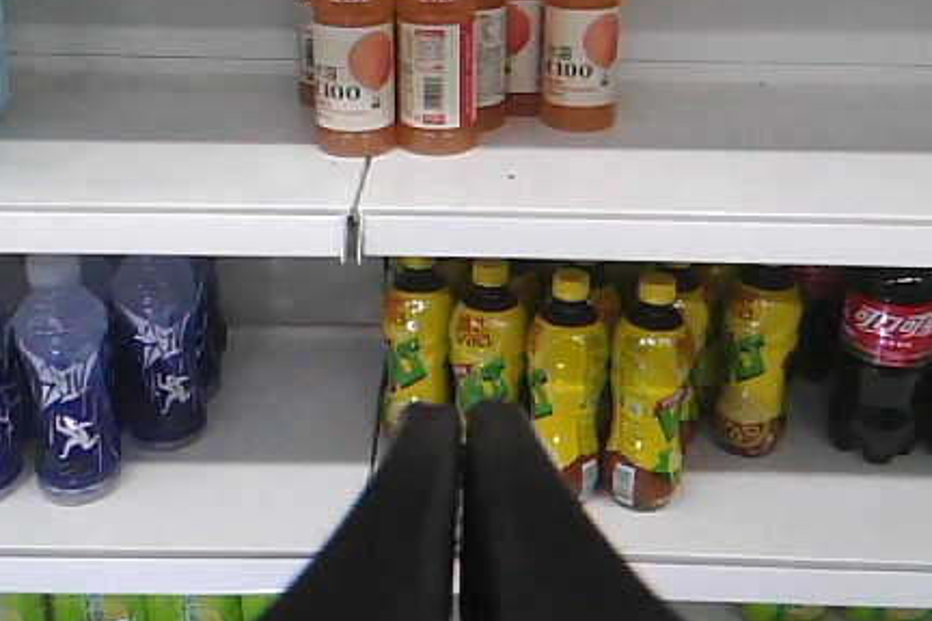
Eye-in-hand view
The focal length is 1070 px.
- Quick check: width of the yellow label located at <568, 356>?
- 2.4 inches
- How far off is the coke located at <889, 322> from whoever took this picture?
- 36.2 inches
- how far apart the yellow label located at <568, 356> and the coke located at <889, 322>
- 11.3 inches
